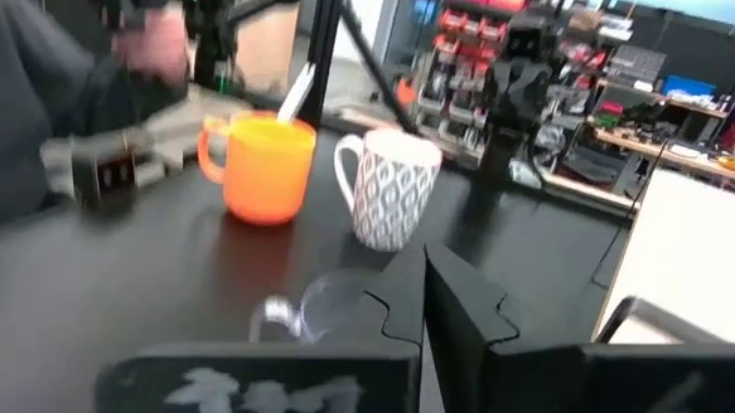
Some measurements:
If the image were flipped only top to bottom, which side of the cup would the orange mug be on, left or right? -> left
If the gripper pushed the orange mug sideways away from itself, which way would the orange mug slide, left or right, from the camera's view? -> left
